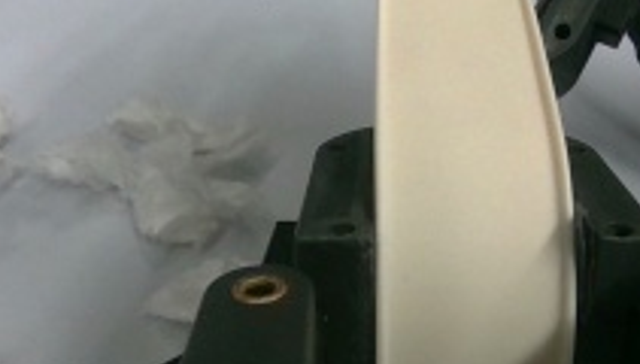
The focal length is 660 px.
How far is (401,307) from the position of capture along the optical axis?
3.12 inches

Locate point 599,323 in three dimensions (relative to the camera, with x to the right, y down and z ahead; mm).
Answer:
(34, 17, 77)

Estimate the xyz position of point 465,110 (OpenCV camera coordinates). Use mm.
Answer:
(20, -10, 88)

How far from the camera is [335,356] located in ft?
0.269

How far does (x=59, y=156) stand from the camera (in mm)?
252

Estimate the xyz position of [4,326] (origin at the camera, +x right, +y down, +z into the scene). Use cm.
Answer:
(-9.4, 4.3, 20.9)

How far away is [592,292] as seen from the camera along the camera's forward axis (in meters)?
0.076

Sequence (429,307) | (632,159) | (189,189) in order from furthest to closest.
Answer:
(632,159) → (189,189) → (429,307)

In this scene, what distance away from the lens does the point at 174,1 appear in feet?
1.078

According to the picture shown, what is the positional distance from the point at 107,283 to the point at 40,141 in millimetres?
68

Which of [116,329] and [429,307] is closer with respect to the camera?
[429,307]

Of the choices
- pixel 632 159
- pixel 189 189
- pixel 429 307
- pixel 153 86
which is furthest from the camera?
pixel 632 159

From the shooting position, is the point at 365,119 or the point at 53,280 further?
the point at 365,119

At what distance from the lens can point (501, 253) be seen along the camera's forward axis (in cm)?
7.9

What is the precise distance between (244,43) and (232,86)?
0.105 ft

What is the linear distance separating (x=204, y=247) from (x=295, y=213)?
1.48 inches

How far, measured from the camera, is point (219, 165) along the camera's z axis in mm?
266

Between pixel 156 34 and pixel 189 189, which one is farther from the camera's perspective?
pixel 156 34

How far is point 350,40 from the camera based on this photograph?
0.339 m

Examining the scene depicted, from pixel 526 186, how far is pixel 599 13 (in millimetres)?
71

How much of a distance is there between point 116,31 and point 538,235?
26.5 centimetres

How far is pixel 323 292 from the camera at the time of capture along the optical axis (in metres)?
0.081
